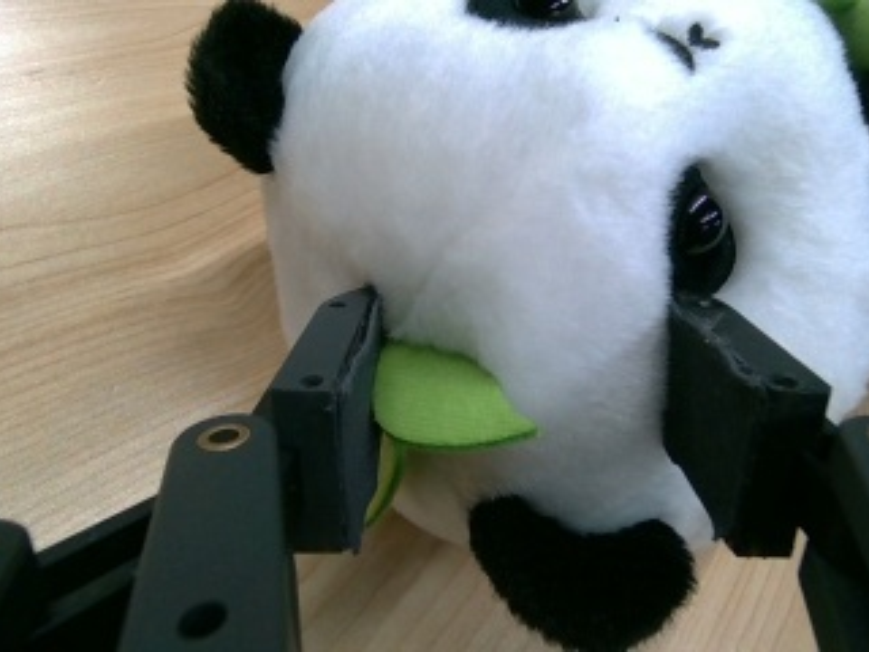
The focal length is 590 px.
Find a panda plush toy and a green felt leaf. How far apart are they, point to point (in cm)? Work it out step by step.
Panda plush toy: at (541, 161), depth ≈ 8.1 cm
Green felt leaf: at (444, 411), depth ≈ 8.4 cm
Difference in the image plane ≈ 3.7 cm
Depth difference = 8.4 - 8.1 = 0.3 cm
Distance = √(difference in the image plane² + depth difference²) = √(3.7² + 0.3²) = 3.7 cm
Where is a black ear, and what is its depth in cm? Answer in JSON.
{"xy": [240, 47], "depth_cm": 9.6}
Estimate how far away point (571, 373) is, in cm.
8.3
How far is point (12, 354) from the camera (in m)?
0.13
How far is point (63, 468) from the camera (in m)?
0.12
